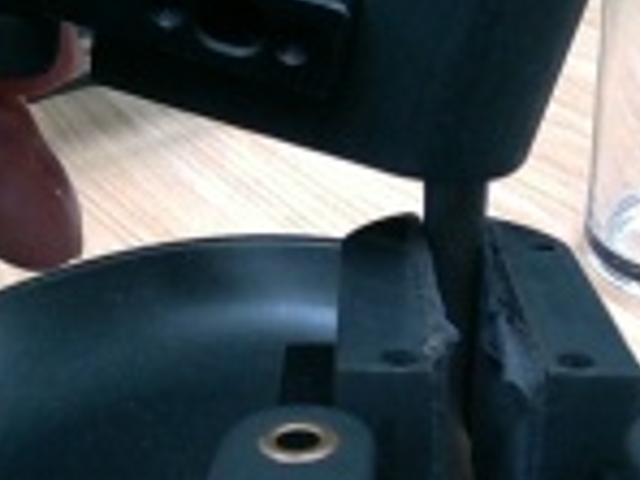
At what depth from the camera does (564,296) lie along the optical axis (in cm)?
8.9

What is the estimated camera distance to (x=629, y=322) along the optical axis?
27.5 cm

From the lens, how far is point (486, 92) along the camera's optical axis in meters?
0.083

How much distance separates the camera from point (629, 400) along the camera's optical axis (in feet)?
0.249

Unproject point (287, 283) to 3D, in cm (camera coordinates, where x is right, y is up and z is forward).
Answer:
(-0.8, -1.2, 25.3)

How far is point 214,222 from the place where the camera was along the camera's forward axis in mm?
337

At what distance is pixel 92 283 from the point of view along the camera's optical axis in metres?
0.252

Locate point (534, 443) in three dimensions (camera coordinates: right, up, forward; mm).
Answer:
(18, -17, 78)

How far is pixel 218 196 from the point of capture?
0.351 meters

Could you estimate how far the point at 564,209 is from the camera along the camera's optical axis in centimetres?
32.7

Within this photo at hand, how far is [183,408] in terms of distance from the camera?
234 mm

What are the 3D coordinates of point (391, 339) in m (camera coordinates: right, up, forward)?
(0.006, -0.009, 0.083)
